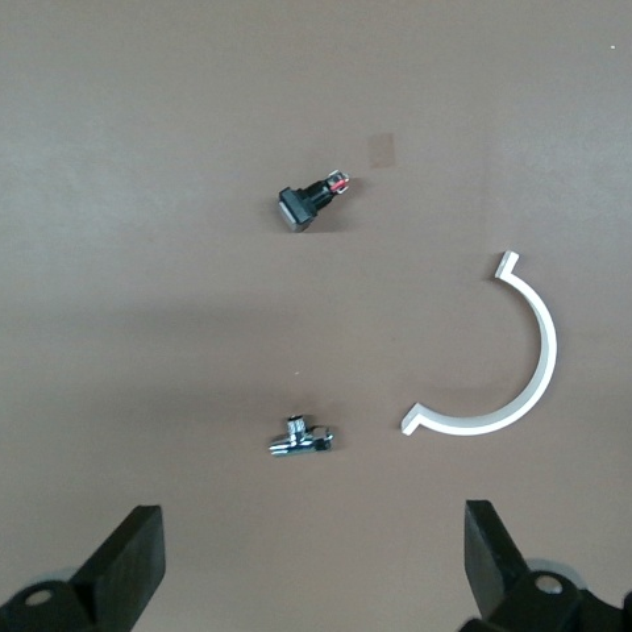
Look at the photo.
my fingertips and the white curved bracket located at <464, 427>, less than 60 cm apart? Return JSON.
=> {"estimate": true}
